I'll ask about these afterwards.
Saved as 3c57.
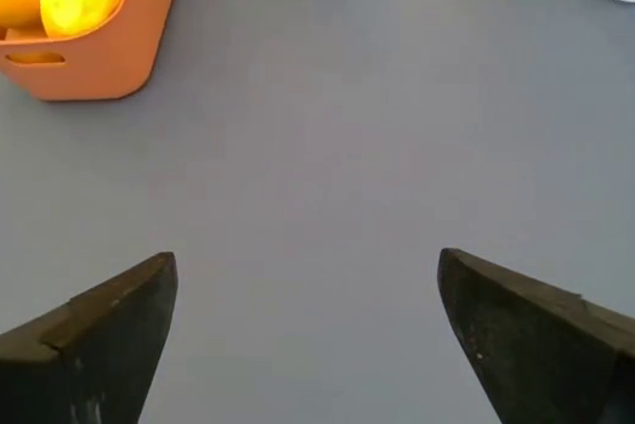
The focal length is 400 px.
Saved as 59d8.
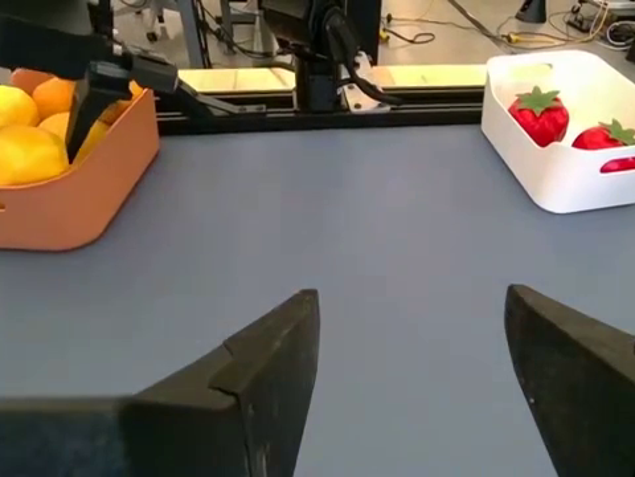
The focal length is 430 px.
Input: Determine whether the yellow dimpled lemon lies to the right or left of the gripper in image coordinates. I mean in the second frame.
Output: left
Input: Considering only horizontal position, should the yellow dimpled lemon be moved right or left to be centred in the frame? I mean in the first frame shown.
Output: right
